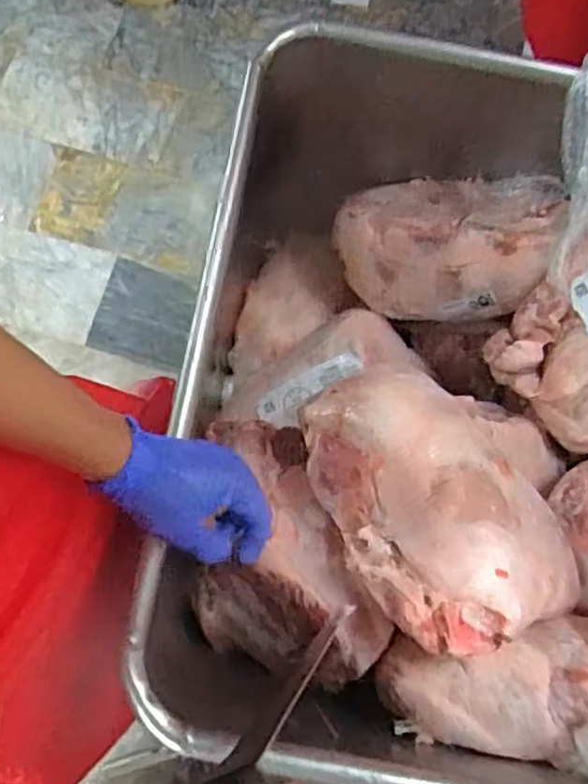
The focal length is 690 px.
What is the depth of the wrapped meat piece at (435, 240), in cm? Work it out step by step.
Endpoints: (332, 231), (563, 227)
True size: about 30.6 cm
Size in pixels = sqrt((563 - 332)^2 + (231 - 227)^2) = 231 px
Depth = focal length * true size / size in pixels = 690 * 30.6 / 231 = 91.4 cm
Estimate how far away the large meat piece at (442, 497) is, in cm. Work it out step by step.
Endpoints: (365, 372), (500, 645)
True size: about 27.4 cm
Size in pixels = sqrt((500 - 365)^2 + (645 - 372)^2) = 305 px
Depth = focal length * true size / size in pixels = 690 * 27.4 / 305 = 62.0 cm
